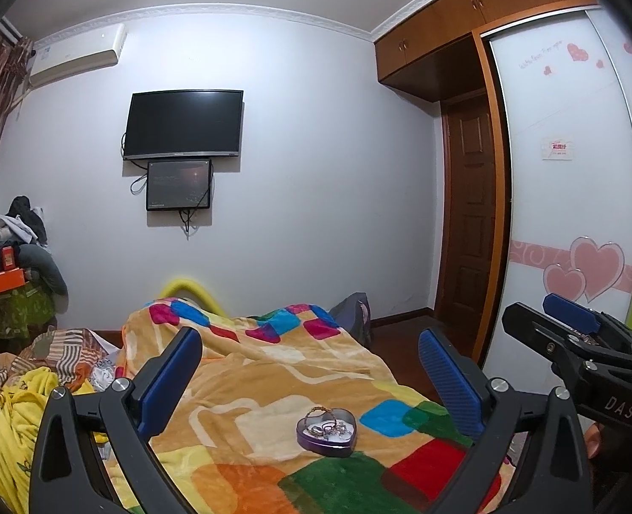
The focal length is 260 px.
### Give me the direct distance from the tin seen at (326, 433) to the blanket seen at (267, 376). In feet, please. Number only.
0.7

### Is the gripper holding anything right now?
No, its jaws are open and nothing is held between them.

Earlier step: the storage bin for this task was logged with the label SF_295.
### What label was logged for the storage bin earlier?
The storage bin was logged with the label SF_295.

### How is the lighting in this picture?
Fairly dim, soft indoor light.

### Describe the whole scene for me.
This is a bedroom with a bed covered by a colorful patterned blanket, and a small heart-shaped container holding some items sits on it. A dark screen is mounted on the pale wall with another dark panel below it, and an air conditioner is up on the left. On the right are a brown door and white sliding panels with pink hearts, while clothes and fabrics are piled on the left.

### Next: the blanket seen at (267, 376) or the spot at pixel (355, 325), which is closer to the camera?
blanket seen at (267, 376)

